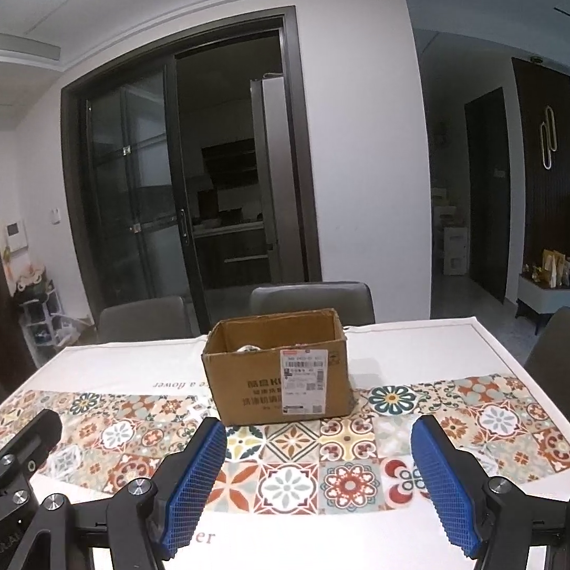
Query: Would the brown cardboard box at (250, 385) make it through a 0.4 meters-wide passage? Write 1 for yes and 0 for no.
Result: 1
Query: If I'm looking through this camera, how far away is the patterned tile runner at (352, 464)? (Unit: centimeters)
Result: 45.6 centimeters
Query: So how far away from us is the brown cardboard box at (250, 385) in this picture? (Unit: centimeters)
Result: 51.6 centimeters
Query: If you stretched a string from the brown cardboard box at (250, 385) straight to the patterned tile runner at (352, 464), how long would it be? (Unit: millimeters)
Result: 205 millimeters
